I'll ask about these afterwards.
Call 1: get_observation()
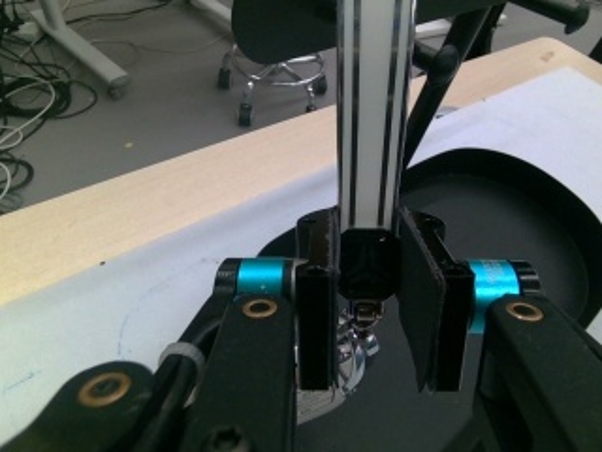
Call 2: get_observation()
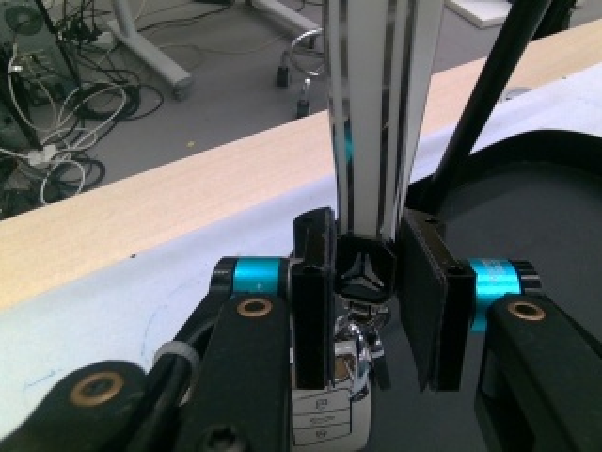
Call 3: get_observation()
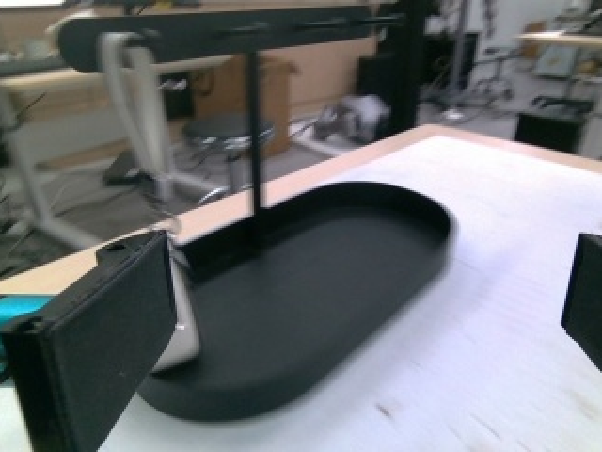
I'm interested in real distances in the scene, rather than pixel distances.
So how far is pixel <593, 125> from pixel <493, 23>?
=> Approx. 99 inches
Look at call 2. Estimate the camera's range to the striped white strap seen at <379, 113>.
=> Approx. 3 inches
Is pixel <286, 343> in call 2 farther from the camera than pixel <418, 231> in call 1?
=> No
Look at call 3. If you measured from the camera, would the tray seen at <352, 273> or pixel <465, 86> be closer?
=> The tray seen at <352, 273>
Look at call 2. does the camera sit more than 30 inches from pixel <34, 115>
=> Yes
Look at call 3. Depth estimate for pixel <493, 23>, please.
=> Approx. 148 inches
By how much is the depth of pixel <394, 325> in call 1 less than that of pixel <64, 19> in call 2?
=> 51 inches
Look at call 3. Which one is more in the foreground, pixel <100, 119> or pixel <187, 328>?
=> Pixel <187, 328>
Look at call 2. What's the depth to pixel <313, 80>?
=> Approx. 60 inches
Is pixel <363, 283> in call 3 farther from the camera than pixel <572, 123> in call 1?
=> No
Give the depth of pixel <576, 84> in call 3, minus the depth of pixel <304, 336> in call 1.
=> 134 inches
